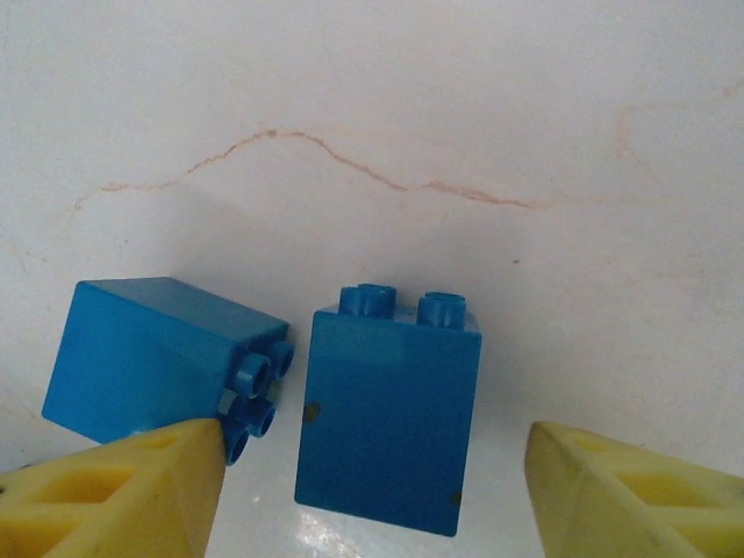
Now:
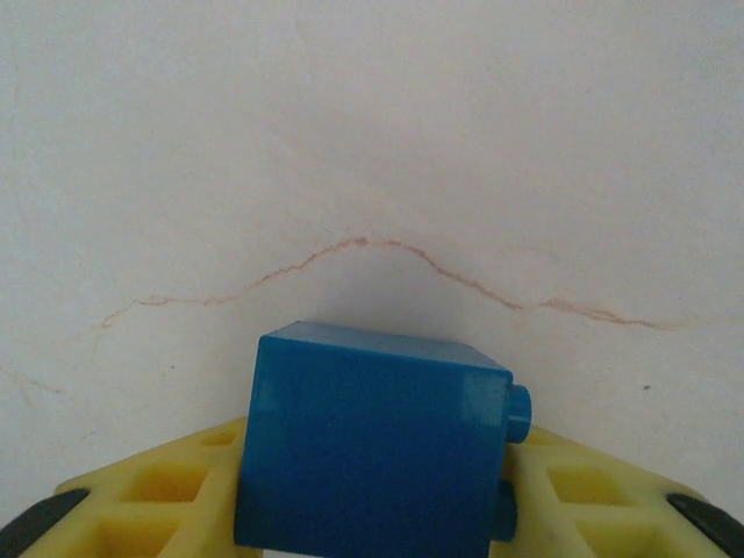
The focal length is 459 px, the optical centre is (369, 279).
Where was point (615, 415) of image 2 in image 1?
[486, 286]
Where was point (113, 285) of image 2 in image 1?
[82, 175]
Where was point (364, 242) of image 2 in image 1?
[274, 134]
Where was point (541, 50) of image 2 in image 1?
out of view
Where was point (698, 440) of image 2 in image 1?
[560, 309]
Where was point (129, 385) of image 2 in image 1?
[95, 255]
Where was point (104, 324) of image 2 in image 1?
[75, 207]
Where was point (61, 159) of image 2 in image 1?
[40, 72]
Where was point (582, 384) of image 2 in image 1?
[458, 257]
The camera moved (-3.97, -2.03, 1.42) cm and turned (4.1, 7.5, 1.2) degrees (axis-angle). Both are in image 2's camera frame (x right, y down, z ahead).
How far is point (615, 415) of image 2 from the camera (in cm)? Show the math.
In image 1: (486, 286)
Lens distortion: small
Without the rotation = (486, 286) rotated by (-4.1, -7.5, -1.2) degrees = (424, 317)
Shift in x = 424 - 615 = -191 px
Pixels from centre = 424 - 369 = 55 px
Depth = (focal length · move right - pixels from centre · move ahead) / shift = (459 · (-3.97) - 55 · 1.42) / (-191) = (-1822.23 - 78.1) / (-191) = -1900.33 / (-191) = 9.9 cm
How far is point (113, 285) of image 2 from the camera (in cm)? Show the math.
In image 1: (82, 175)
Lens distortion: small
Without the rotation = (82, 175) rotated by (-4.1, -7.5, -1.2) degrees = (-7, 208)
Shift in x = -7 - 113 = -120 px
Pixels from centre = -7 - 369 = -376 px
Depth = (focal length · move right - pixels from centre · move ahead) / shift = (459 · (-3.97) - (-376) · 1.42) / (-120) = (-1822.23 - (-533.92)) / (-120) = -1288.31 / (-120) = 10.7 cm
